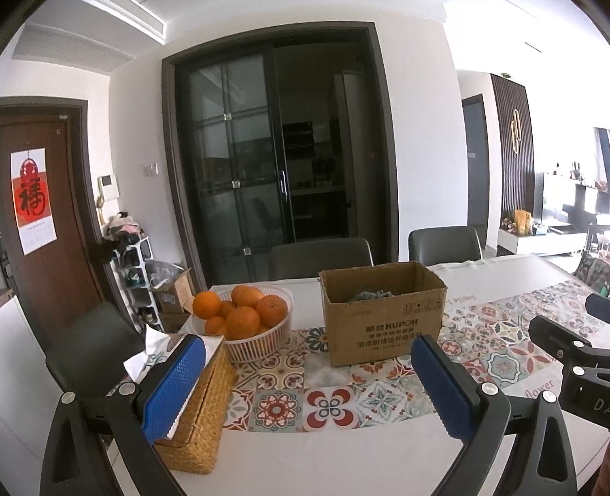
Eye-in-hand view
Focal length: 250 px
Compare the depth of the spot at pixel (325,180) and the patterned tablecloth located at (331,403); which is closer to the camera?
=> patterned tablecloth located at (331,403)
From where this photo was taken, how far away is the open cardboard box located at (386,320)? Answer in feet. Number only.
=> 1.4
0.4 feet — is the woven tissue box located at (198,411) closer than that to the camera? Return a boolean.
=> false
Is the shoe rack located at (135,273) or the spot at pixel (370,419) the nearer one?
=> spot at pixel (370,419)
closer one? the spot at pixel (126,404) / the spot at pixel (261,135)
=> spot at pixel (126,404)
